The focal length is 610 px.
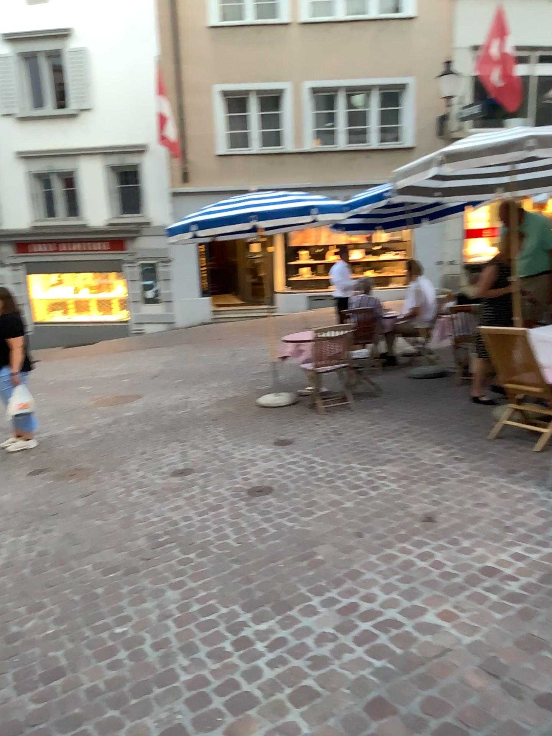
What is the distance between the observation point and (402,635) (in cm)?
238

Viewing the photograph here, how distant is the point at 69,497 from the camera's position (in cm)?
449

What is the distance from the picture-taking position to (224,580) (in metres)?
3.00

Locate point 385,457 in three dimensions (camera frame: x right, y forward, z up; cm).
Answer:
(83, 460, -73)

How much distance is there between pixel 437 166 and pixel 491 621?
329 cm

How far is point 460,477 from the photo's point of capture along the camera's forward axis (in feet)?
13.3

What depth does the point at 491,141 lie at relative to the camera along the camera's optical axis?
4.27 meters

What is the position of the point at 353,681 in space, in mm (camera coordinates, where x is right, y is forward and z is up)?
(277, 2156, -1130)

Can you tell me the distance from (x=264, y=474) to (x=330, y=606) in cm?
189

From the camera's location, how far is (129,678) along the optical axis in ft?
7.64

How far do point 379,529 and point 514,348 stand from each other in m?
1.98

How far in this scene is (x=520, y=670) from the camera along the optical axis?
2115 mm

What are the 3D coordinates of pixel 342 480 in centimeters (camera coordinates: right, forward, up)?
(46, 422, -83)

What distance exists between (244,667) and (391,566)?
0.93 m

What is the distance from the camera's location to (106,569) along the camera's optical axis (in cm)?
327

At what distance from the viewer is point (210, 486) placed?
173 inches

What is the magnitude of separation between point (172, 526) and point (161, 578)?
25.5 inches
